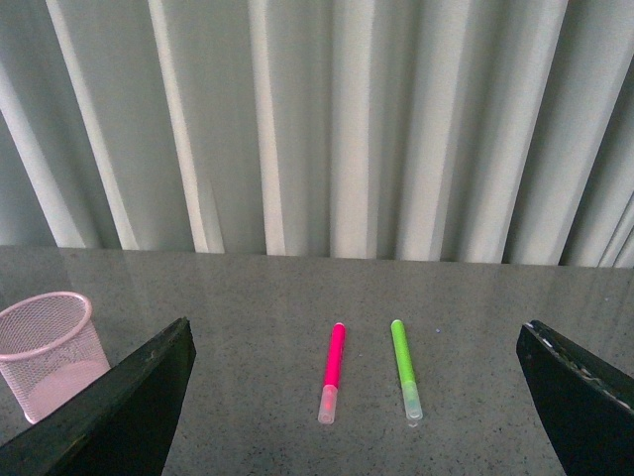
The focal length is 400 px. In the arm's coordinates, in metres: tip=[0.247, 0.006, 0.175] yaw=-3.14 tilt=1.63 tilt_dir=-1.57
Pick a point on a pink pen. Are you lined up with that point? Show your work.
Pink pen: at (335, 354)
Going straight down, the gripper lands: below the image
Gap right in the image ≈ 0.004 m
Gap up in the image ≈ 0.260 m
Image right, in the arm's axes = (cos(yaw), sin(yaw)) = (cos(-3.14), sin(-3.14)) = (-1.000, -0.002)
Image up, in the arm's axes = (-sin(yaw), cos(yaw)) = (0.002, -1.000)
Move = gap right · image right + gap up · image up = 0.004 · (-1.000, -0.002) + 0.260 · (0.002, -1.000) = (-0.003, -0.260) m
Target = tip + move = (0.247, 0.006) + (-0.003, -0.260) = (0.244, -0.254) m
Length of the move = √((-0.003)² + (-0.260)²) = 0.260 m
Lined up (within 0.02 m)? 0.260 ≥ 0.02, so no
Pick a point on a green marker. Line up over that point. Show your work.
Green marker: at (406, 371)
Going straight down, the gripper lands: below the image
Gap right in the image ≈ 0.079 m
Gap up in the image ≈ 0.236 m
Image right, in the arm's axes = (cos(yaw), sin(yaw)) = (cos(-3.14), sin(-3.14)) = (-1.000, -0.002)
Image up, in the arm's axes = (-sin(yaw), cos(yaw)) = (0.002, -1.000)
Move = gap right · image right + gap up · image up = 0.079 · (-1.000, -0.002) + 0.236 · (0.002, -1.000) = (-0.079, -0.236) m
Target = tip + move = (0.247, 0.006) + (-0.079, -0.236) = (0.168, -0.230) m
Length of the move = √((-0.079)² + (-0.236)²) = 0.249 m
Lined up before moving (within 0.02 m)? 0.249 ≥ 0.02, so no
